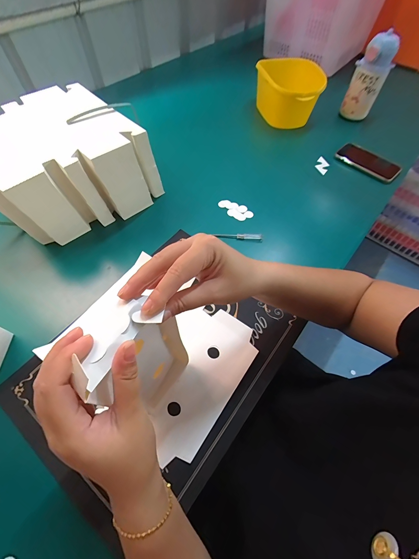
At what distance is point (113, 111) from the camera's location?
0.483m

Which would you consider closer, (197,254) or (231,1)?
(197,254)

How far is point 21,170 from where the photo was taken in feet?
1.276

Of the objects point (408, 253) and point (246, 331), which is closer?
point (246, 331)

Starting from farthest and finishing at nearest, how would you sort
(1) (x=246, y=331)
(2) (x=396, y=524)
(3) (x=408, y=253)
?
(3) (x=408, y=253) > (1) (x=246, y=331) > (2) (x=396, y=524)

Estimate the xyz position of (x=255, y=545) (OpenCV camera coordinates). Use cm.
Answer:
(4.8, 27.8, 26.6)

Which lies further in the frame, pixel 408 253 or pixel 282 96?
pixel 408 253

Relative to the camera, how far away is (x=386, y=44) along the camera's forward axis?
614mm

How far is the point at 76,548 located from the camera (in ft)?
1.000

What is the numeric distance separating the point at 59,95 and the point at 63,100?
0.029m

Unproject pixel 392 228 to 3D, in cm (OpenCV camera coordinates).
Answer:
(92.5, -25.9, 128.2)

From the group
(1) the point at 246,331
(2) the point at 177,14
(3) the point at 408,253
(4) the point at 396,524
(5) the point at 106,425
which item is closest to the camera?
(5) the point at 106,425

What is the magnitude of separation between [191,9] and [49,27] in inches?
22.54

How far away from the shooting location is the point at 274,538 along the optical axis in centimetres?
27.2

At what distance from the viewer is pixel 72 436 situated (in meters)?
0.178

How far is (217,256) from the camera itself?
0.233 metres

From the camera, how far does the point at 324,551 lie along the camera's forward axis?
0.264 m

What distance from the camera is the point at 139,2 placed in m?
0.789

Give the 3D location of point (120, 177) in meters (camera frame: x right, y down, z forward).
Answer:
(-0.164, -0.187, 0.467)

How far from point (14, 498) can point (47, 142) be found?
514 millimetres

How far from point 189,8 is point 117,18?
326 mm

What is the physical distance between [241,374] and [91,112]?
0.532 m

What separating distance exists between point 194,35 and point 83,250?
1.065 m
